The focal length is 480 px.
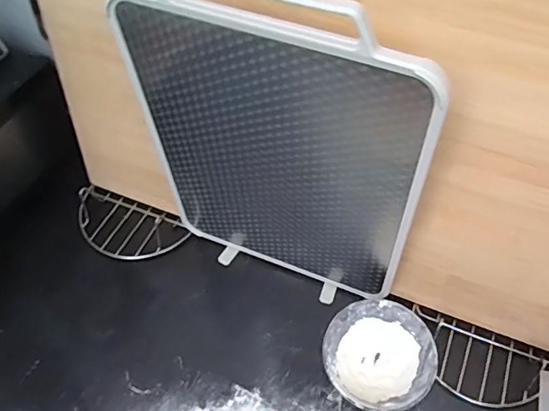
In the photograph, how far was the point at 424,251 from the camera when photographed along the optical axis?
527mm

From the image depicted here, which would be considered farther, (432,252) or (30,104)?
(30,104)

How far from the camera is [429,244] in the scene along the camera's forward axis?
1.698ft

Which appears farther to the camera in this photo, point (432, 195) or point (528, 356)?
point (528, 356)

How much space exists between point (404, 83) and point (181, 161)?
293mm

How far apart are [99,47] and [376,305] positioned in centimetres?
43.3

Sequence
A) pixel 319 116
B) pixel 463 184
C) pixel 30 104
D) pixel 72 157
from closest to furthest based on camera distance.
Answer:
pixel 319 116, pixel 463 184, pixel 30 104, pixel 72 157

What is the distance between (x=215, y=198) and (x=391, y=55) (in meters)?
0.31

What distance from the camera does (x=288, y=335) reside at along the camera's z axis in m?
0.58

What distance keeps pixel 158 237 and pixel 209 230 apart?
7.6cm

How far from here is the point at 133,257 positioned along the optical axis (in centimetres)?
66.0

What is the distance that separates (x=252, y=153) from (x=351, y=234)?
137mm

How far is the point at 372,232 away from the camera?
492 millimetres

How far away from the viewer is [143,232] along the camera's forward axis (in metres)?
0.68

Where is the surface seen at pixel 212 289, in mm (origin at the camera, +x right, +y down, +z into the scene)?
(-79, 108, 631)

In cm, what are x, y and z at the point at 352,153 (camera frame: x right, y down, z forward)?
(6.8, -4.5, 41.4)

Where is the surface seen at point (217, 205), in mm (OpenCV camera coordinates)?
(-69, 0, 601)

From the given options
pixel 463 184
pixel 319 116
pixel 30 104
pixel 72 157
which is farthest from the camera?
pixel 72 157

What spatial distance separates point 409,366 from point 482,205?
20.7cm

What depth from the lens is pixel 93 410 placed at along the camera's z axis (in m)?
0.55

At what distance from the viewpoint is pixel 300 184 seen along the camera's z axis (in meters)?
0.49

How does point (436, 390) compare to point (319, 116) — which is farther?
point (436, 390)

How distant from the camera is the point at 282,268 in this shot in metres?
0.64
